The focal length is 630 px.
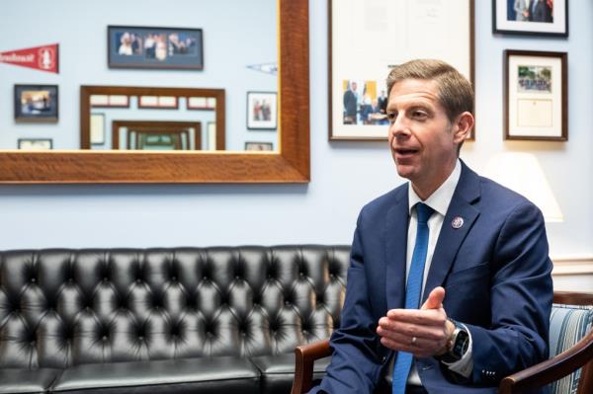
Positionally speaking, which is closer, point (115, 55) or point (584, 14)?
point (115, 55)

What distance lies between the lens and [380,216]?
2121 mm

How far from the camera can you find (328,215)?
3.66m

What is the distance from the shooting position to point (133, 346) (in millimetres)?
3025

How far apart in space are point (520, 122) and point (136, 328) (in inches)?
100

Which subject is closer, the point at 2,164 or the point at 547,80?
the point at 2,164

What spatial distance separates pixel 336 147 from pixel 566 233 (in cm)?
157

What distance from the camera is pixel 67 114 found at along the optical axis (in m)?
3.37

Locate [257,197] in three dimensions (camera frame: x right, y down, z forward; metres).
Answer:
(-0.22, 0.01, 3.57)

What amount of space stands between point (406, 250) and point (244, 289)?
4.55 ft

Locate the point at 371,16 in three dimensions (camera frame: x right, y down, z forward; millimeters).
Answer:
(437, -1059, 3709)

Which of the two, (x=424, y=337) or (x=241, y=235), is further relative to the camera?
(x=241, y=235)

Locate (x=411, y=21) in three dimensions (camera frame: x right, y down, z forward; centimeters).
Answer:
(68, -105, 376)

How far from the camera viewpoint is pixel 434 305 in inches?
60.7

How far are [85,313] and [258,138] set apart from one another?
130 centimetres

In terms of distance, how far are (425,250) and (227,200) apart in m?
1.77

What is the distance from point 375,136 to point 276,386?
162cm

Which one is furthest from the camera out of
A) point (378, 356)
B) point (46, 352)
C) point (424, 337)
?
point (46, 352)

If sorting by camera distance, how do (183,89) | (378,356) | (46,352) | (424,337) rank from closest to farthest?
(424,337)
(378,356)
(46,352)
(183,89)

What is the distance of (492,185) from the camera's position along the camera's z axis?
198cm

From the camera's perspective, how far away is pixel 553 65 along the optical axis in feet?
12.9

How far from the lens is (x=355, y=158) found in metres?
3.70

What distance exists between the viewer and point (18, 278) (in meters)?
3.02
